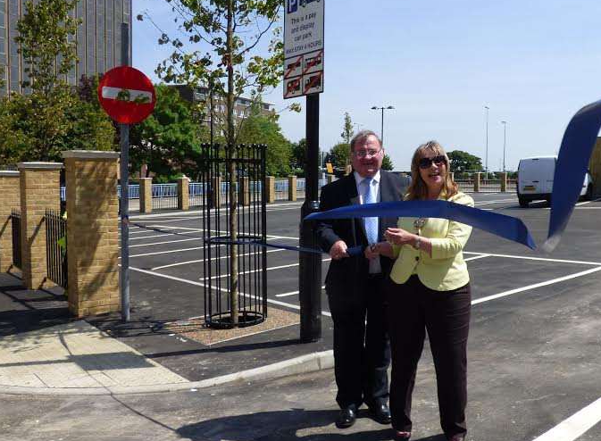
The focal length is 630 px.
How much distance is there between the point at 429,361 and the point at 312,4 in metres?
3.71

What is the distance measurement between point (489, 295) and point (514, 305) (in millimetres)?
746

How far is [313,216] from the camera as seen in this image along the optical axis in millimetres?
3810

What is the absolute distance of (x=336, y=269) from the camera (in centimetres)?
438

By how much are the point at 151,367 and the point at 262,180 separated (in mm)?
2378

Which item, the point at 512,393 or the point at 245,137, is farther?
the point at 245,137

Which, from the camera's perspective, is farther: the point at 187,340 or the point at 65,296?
the point at 65,296

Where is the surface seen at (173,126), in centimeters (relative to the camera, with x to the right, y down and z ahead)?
(-1018, -758, 5122)

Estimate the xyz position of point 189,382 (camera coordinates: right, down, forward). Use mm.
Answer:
(-949, 1391, 5479)

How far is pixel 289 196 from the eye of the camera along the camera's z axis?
4150 centimetres

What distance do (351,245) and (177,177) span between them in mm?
48238

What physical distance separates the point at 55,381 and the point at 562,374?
438 cm

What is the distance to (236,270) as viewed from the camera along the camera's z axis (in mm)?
7602

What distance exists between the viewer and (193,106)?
8529 millimetres

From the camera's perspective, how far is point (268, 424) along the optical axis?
14.8 feet

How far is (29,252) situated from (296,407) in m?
6.88

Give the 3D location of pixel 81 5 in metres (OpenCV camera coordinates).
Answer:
(-26.07, -25.62, 76.21)

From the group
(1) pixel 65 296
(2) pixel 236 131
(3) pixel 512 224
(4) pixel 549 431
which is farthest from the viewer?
(1) pixel 65 296

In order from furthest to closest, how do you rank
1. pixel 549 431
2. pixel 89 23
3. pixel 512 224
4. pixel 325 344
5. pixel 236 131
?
pixel 89 23
pixel 236 131
pixel 325 344
pixel 549 431
pixel 512 224

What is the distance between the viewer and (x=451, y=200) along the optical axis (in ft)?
12.5

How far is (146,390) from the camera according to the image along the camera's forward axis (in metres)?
5.33

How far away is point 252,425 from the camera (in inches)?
178

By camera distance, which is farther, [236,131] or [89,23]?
[89,23]
